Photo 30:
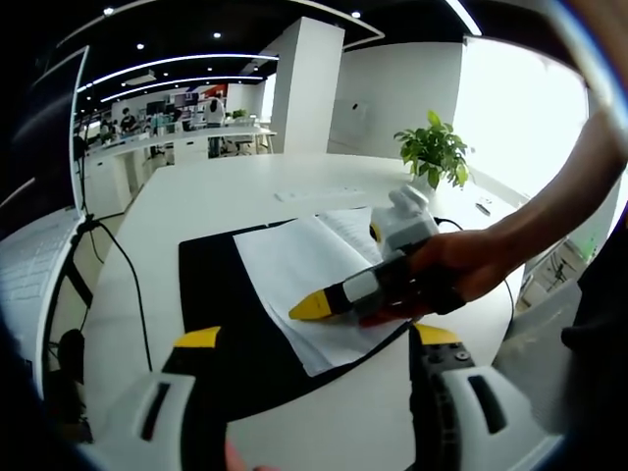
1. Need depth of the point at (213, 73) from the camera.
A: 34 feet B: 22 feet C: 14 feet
C
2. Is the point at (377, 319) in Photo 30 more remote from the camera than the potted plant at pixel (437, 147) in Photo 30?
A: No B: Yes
A
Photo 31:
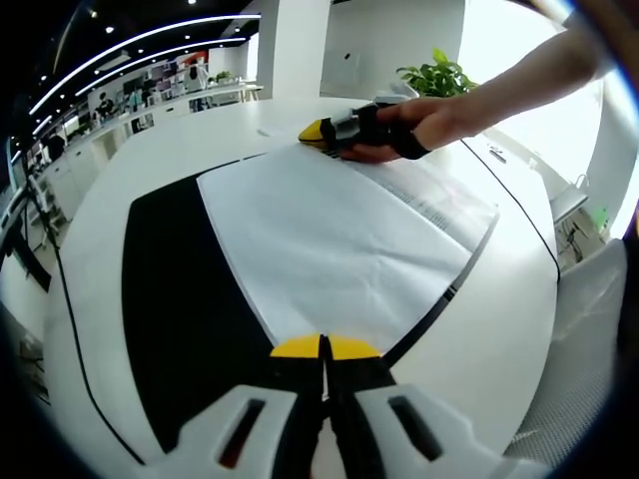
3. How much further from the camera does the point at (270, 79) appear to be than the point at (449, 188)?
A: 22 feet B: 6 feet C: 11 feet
B
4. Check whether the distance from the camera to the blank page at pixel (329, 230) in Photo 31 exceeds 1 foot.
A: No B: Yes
A
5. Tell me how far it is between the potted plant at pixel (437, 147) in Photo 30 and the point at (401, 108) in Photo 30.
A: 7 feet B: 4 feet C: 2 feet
A
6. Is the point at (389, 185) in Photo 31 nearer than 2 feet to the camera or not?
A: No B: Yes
B
